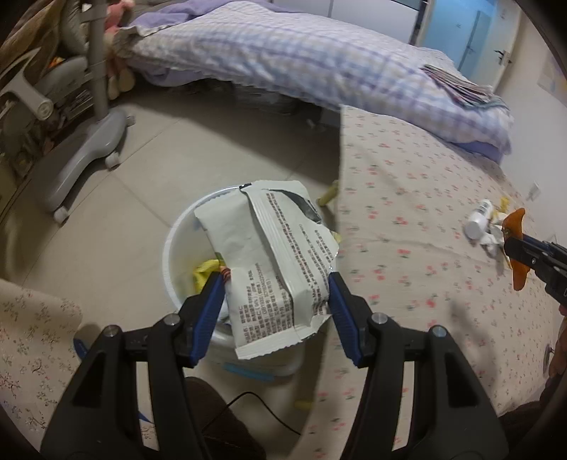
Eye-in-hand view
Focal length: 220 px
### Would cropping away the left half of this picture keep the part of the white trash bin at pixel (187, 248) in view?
No.

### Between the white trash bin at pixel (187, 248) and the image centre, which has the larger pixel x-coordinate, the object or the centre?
The centre.

